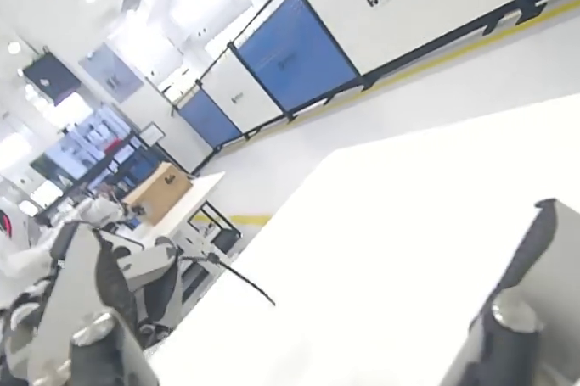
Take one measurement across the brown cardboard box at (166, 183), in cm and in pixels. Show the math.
Real size ≈ 27.9 cm
Edge pixels: (143, 207), (180, 170)
Size in pixels = √((180 − 143)² + (207 − 170)²) = 52 px
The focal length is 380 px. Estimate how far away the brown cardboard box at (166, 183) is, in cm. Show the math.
Depth = focal length × real size ÷ size in pixels = 380 × 27.9 ÷ 52 = 203.9 cm
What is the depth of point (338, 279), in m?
0.491
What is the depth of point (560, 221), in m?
0.088
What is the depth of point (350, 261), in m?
0.500
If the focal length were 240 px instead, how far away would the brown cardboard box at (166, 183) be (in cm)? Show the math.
Depth = focal length × real size ÷ size in pixels = 240 × 27.9 ÷ 52 = 128.8 cm
